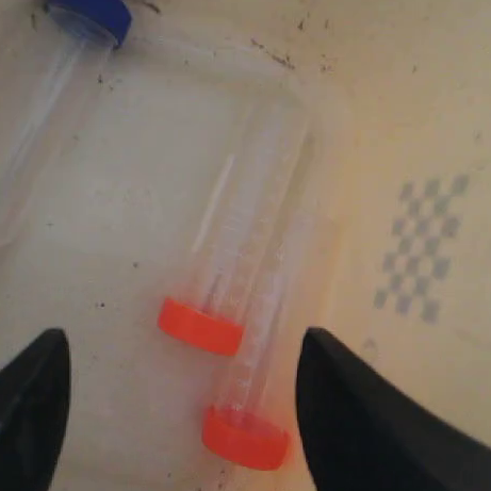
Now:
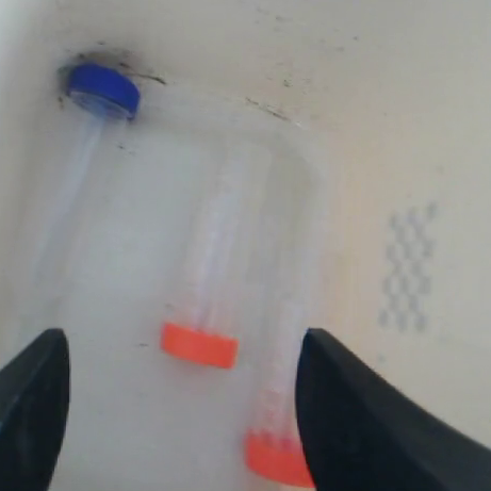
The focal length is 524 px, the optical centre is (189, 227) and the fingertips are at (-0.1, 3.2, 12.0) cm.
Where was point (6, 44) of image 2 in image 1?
out of view
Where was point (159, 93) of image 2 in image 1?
[150, 22]
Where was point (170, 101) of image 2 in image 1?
[163, 33]
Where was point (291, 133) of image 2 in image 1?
[296, 83]
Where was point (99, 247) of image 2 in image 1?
[65, 194]
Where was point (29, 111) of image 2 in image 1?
out of view
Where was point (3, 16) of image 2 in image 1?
out of view
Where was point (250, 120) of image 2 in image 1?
[252, 65]
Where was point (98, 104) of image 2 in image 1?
[82, 27]
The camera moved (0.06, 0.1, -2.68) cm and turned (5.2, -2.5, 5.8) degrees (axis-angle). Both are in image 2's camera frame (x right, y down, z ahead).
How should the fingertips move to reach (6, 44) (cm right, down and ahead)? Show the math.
Same point in image 1: out of view, so can't triangulate
Depth ≈ 19.0 cm
Right of the camera = (x - centre x) × depth / focal length = (6 - 189) × 19.0 / 524 = -6.6 cm
Down from the camera = (y - centre y) × depth / focal length = (44 - 227) × 19.0 / 524 = -6.6 cm
Offset = (right, down, depth) - fingertips = (-6.6, -6.6, 19.0) - (-0.1, 3.2, 12.0) = (-6.5, -9.8, 7.0) cm
Between the fingers? no
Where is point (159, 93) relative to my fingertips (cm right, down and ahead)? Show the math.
Same point in image 1: (150, 22)
Lens distortion: small, but the point shifts too little to triangulate reliably
Depth ≈ 24.5 cm
Right of the camera = (x - centre x) × depth / focal length = (159 - 189) × 24.5 / 524 = -1.4 cm
Down from the camera = (y - centre y) × depth / focal length = (93 - 227) × 24.5 / 524 = -6.3 cm
Offset = (right, down, depth) - fingertips = (-1.4, -6.3, 24.5) - (-0.1, 3.2, 12.0) = (-1.3, -9.5, 12.5) cm
Between the fingers? no
